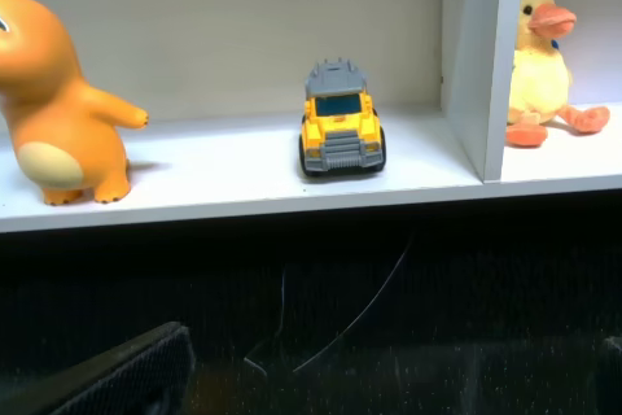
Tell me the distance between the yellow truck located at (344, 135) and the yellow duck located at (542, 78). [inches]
About 6.7 inches.
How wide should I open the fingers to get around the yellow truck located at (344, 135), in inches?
About 2.2 inches, judging by the image.
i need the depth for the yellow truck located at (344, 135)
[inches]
Roughly 11.8 inches.
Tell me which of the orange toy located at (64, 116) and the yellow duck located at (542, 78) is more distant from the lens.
That's the yellow duck.
